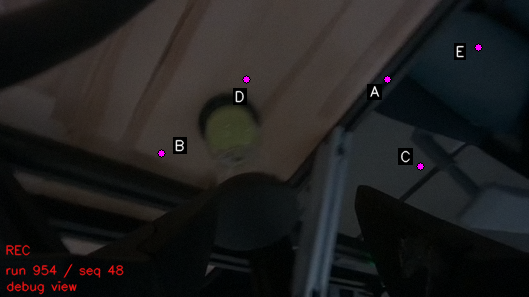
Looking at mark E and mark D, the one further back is mark E.
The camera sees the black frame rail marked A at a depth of 21 centimeters.
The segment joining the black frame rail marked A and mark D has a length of 11 centimeters.
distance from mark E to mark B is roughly 50 centimeters
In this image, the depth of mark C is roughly 136 centimeters.
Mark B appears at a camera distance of 21 centimeters.
